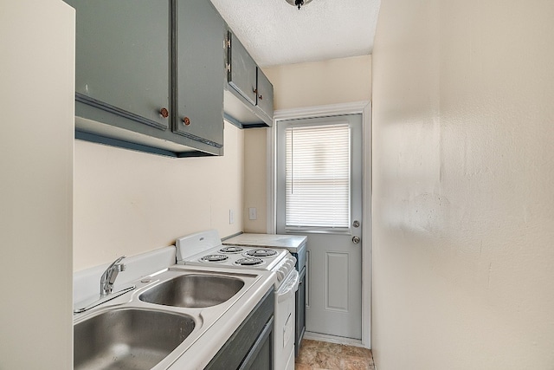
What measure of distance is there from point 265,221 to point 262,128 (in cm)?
90

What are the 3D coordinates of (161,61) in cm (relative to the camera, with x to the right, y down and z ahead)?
(-44, -47, 103)

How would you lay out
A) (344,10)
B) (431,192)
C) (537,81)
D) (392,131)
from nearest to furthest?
(537,81) < (431,192) < (392,131) < (344,10)

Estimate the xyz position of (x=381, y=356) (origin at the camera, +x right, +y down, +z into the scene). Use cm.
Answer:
(64, 105, 166)

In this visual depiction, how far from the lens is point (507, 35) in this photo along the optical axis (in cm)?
41

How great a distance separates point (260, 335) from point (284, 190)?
59.9 inches

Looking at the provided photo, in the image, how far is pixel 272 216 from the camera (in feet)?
8.51

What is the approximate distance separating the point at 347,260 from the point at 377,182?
0.88m

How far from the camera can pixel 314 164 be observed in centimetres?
254

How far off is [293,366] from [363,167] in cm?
162

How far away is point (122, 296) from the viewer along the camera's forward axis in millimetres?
1095

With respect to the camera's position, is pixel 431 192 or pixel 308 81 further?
pixel 308 81

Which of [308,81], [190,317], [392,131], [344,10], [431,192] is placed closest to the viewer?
[431,192]

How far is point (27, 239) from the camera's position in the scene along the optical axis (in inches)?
14.9

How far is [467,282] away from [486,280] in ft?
0.25

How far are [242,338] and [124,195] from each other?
83cm

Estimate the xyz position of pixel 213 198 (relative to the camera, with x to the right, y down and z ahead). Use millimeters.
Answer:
(-493, 107, 2100)

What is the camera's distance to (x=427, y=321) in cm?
76

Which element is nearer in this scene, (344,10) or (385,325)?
(385,325)

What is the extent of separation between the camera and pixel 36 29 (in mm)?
397

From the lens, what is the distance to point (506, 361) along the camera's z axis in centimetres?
40

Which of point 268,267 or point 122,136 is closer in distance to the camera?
point 122,136

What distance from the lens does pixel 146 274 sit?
4.50ft
